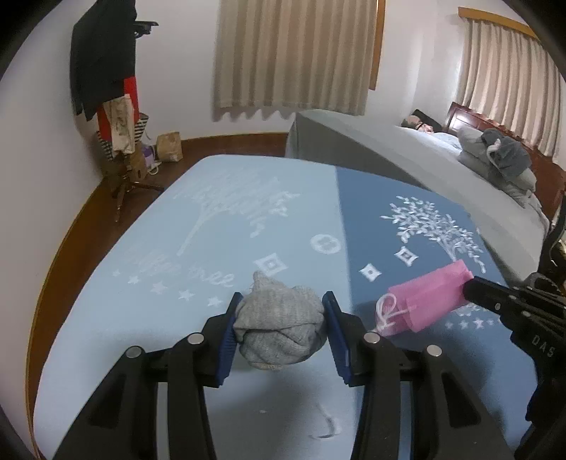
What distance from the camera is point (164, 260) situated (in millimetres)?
199

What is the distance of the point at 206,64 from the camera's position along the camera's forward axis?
1.28m

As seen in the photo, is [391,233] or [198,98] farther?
[198,98]

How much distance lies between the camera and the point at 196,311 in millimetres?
163

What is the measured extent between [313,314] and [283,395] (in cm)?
7.8

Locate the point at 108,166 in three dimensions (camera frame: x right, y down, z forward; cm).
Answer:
(-116.5, -50.1, 103.4)

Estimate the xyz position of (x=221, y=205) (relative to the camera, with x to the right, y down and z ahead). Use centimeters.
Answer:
(-8.2, -4.8, 28.0)

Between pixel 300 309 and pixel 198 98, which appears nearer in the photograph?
pixel 300 309

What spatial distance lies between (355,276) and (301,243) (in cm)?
6.9

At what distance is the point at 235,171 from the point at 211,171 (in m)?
0.04

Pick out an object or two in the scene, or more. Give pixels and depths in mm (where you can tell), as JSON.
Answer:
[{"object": "grey bed", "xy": [406, 155], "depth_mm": 796}, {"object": "crumpled grey cloth ball", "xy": [281, 327], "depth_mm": 87}, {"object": "table cover", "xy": [198, 247], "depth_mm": 218}, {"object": "coat rack", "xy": [109, 88]}]

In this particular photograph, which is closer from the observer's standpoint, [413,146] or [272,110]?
[413,146]

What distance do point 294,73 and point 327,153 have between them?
1050mm

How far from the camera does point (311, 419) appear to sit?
4.25 inches

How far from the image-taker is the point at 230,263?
0.21m

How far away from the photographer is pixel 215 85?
1435mm

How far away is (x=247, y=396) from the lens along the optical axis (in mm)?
118

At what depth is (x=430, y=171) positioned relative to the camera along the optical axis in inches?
27.49
